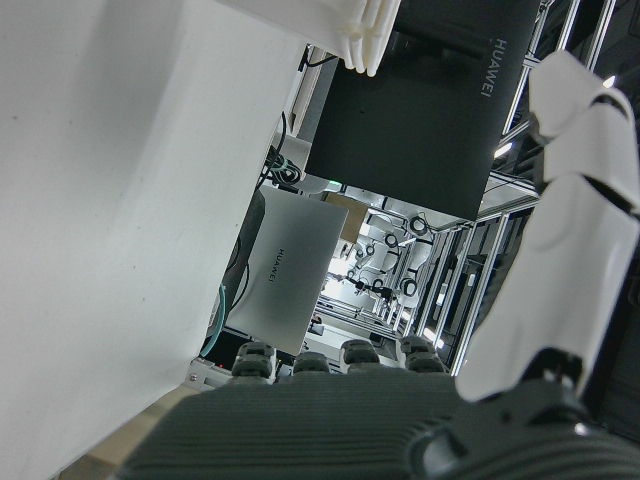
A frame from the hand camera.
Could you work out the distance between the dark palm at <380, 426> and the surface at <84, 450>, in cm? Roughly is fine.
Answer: 35 centimeters.
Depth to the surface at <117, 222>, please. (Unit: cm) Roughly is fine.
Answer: 28 centimeters.
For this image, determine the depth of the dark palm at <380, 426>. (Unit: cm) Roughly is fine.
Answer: 8 centimeters.
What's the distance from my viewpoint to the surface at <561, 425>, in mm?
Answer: 69 millimeters.
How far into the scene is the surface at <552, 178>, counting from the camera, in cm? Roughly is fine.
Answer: 9 centimeters.
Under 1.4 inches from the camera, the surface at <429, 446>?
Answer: No.
